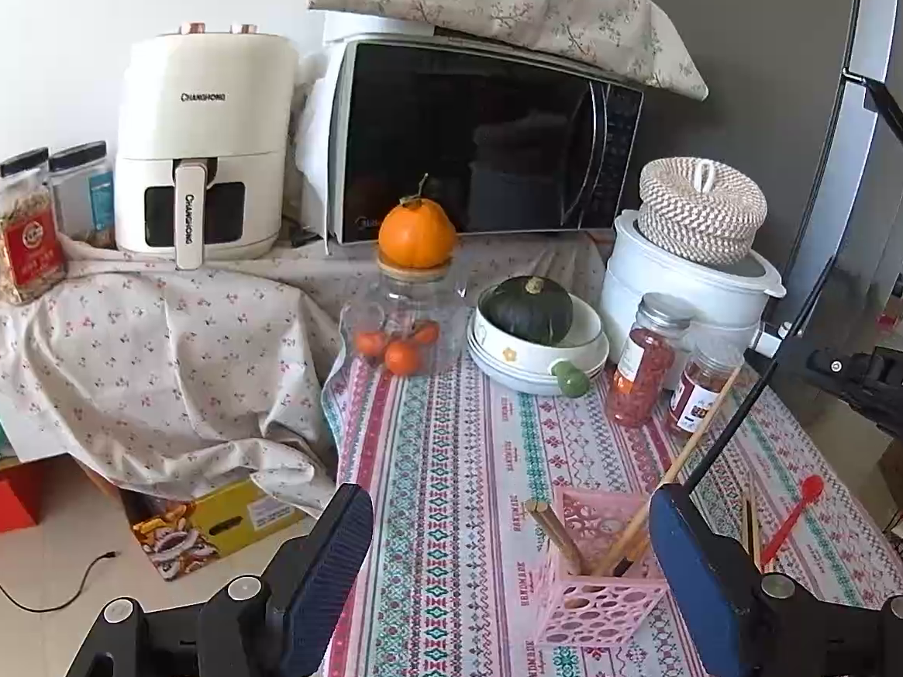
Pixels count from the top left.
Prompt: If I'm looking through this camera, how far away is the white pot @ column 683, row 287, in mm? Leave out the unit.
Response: 525

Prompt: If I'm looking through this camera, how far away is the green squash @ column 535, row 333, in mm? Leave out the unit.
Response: 529

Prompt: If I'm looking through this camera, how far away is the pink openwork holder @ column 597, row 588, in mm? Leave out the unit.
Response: 263

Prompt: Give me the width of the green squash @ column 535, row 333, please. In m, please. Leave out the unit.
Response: 0.102

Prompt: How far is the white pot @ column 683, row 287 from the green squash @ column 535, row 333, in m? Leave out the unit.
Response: 0.181

